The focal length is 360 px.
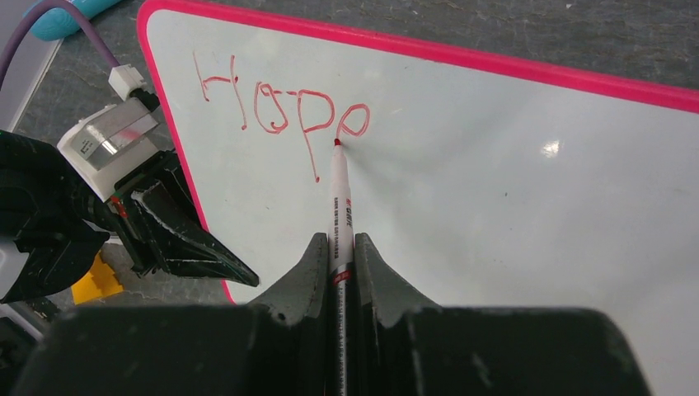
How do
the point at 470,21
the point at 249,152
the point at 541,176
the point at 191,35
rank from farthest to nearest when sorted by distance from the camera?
1. the point at 470,21
2. the point at 249,152
3. the point at 191,35
4. the point at 541,176

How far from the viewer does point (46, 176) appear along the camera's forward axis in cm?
26.9

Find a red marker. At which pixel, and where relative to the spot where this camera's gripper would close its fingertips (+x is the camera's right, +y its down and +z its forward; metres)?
(341, 206), offset (-0.001, -0.014, -0.008)

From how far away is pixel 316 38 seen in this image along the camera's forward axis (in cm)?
15.2

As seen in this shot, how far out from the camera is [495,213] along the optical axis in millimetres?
173

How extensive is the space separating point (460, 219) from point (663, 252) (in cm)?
8.5

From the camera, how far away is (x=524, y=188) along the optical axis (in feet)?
0.521

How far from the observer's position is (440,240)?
0.654 feet

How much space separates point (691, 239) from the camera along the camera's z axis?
0.144 metres

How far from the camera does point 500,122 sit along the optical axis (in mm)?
144

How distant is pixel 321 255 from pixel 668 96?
0.411 feet

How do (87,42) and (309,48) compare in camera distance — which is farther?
(87,42)

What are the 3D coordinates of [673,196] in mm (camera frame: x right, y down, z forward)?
(125, -1, 136)

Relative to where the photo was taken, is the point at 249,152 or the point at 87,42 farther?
the point at 87,42

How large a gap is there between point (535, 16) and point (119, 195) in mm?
408

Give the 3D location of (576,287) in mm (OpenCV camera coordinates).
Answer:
(118, 46, 183)

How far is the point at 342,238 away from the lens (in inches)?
5.02

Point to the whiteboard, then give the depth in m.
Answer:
(511, 215), 0.170 m
